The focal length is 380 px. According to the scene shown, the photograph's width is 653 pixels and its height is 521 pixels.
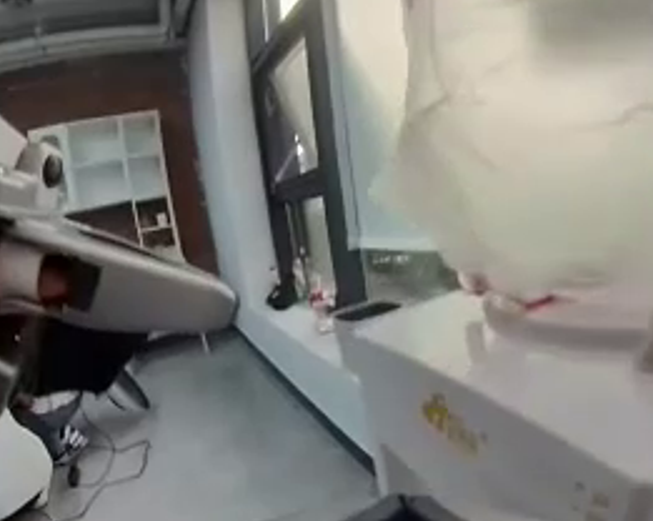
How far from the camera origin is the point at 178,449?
1.646 meters

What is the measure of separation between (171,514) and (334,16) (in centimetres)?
213.0

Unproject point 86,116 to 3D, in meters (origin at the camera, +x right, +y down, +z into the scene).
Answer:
(-1.887, -1.129, 2.785)

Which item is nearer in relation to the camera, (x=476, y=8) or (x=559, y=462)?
(x=559, y=462)

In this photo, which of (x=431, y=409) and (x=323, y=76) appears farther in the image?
(x=323, y=76)

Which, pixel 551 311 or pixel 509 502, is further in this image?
pixel 551 311

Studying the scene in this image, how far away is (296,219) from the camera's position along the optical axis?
7.992 ft

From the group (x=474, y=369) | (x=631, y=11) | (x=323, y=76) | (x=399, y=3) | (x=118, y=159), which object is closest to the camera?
(x=631, y=11)

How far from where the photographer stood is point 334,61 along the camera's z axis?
5.340 feet

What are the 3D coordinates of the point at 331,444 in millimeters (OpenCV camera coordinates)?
(-2, 783, 1511)

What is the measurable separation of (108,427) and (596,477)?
2.390 meters

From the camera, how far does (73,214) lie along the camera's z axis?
279.3 centimetres

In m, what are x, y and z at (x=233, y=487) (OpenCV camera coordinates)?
(-0.397, 0.866, 1.339)

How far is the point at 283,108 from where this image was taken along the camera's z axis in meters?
2.325

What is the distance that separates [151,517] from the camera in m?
1.215

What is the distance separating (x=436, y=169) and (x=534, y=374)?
0.422 ft

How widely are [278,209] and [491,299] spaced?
2.366 metres

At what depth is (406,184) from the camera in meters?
0.220

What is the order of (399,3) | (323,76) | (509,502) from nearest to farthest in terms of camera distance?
(509,502)
(399,3)
(323,76)

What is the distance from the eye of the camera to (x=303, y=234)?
7.871 ft

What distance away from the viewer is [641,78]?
132 mm

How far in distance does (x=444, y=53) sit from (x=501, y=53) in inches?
1.25

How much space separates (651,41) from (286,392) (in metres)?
2.168
